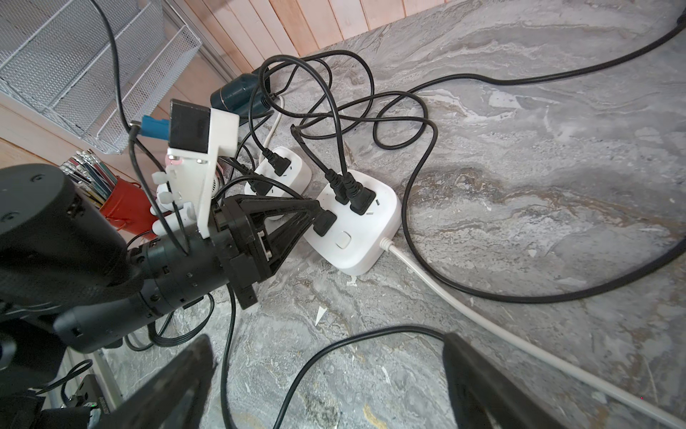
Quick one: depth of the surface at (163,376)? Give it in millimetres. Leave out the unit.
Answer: 68
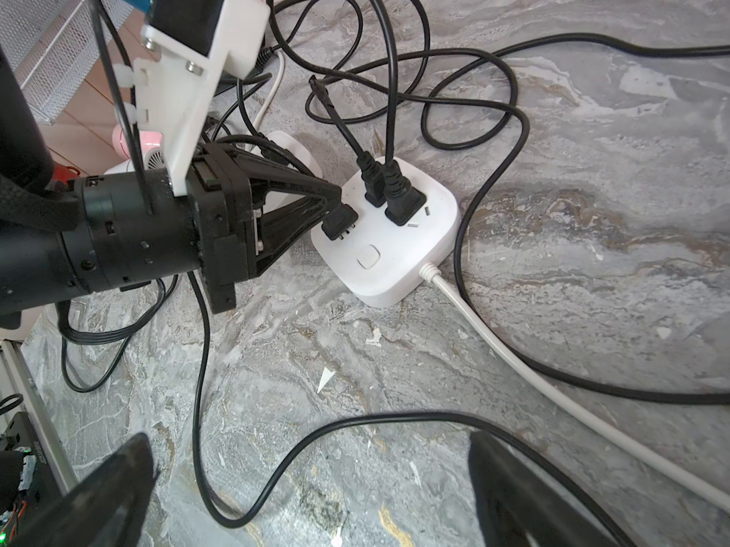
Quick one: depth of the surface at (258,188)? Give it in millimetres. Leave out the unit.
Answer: 170
